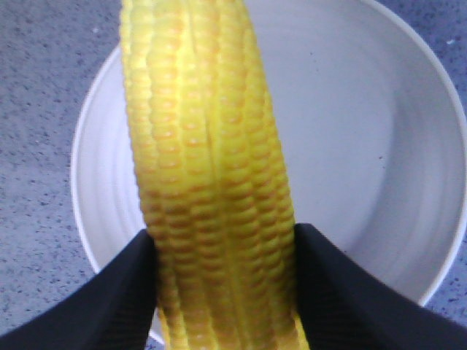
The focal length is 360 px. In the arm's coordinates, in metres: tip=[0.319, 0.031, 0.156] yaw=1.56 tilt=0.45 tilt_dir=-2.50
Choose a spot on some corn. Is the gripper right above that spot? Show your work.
Corn: at (209, 168)
Where the gripper would land: (224, 249)
Gap right in the picture: about 0.003 m
Gap up in the picture: about 0.028 m
Picture right, in the arm's axes = (cos(yaw), sin(yaw)) = (cos(1.56), sin(1.56)) = (0.011, 1.000)
Picture up, in the arm's axes = (-sin(yaw), cos(yaw)) = (-1.000, 0.011)
Move = gap right * picture right + gap up * picture up = 0.003 * (0.011, 1.000) + 0.028 * (-1.000, 0.011) = (-0.028, 0.003) m
Goal = tip + move = (0.319, 0.031) + (-0.028, 0.003) = (0.291, 0.034) m
Length of the move = sqrt((-0.028)^2 + 0.003^2) = 0.028 m
Lined up (within 0.02 m)? 0.028 >= 0.02, so no
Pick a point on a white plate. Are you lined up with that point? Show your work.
White plate: at (370, 114)
Where the gripper would land: (224, 249)
Gap right in the picture: about 0.051 m
Gap up in the picture: about 0.051 m
Picture right, in the arm's axes = (cos(yaw), sin(yaw)) = (cos(1.56), sin(1.56)) = (0.011, 1.000)
Picture up, in the arm's axes = (-sin(yaw), cos(yaw)) = (-1.000, 0.011)
Move = gap right * picture right + gap up * picture up = 0.051 * (0.011, 1.000) + 0.051 * (-1.000, 0.011) = (-0.050, 0.052) m
Goal = tip + move = (0.319, 0.031) + (-0.050, 0.052) = (0.269, 0.083) m
Length of the move = sqrt((-0.050)^2 + 0.052^2) = 0.072 m
Lined up (within 0.02 m)? 0.072 >= 0.02, so no
